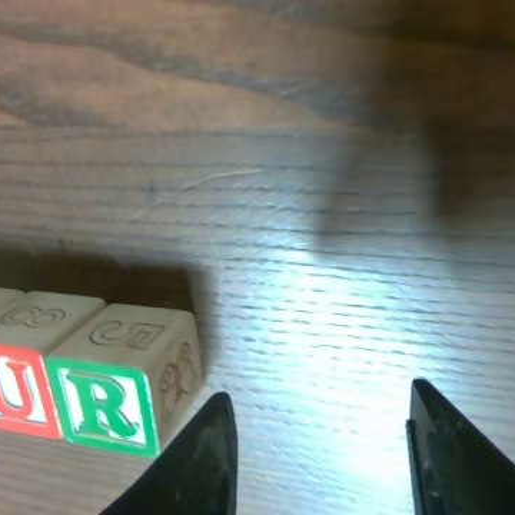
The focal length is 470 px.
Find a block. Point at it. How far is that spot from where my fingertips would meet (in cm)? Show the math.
Where the fingertips would meet: pixel (307, 425), depth ≈ 9.5 cm
Block: pixel (123, 369), depth ≈ 11.7 cm
Forward = object depth - fingertip depth = 11.7 - 9.5 = 2.2 cm
Right of the fingertips ≈ -4.7 cm
Down from the fingertips ≈ -0.6 cm
Straight-line distance = √(forward² + right² + down²) = √(2.2² + (-4.7)² + (-0.6)²) = 5.2 cm
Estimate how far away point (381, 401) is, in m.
0.141
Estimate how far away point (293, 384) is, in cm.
14.5
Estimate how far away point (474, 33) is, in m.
0.100
